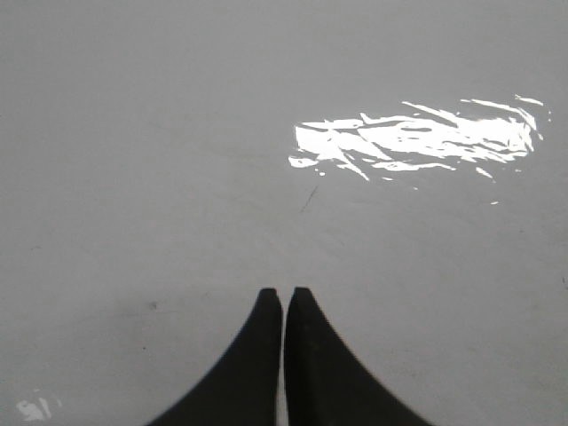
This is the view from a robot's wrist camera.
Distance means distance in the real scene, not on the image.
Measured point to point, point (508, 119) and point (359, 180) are 3.4 inches apart.
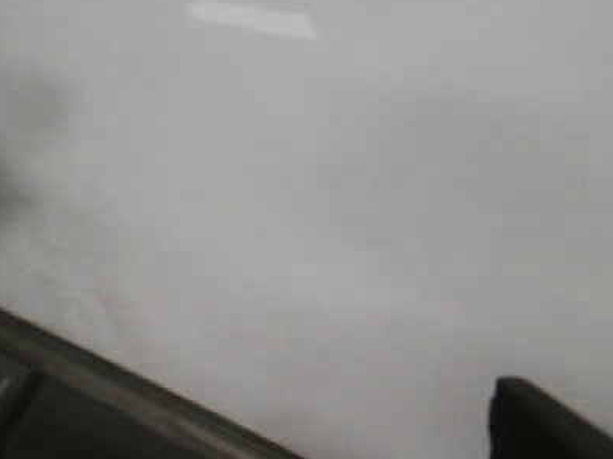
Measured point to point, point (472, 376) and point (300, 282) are 2.2 inches apart.
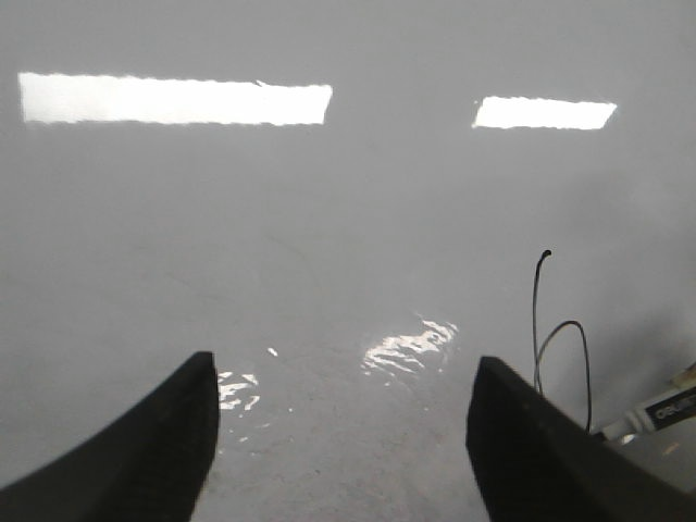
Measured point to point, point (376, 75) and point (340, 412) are 6.9 inches apart.
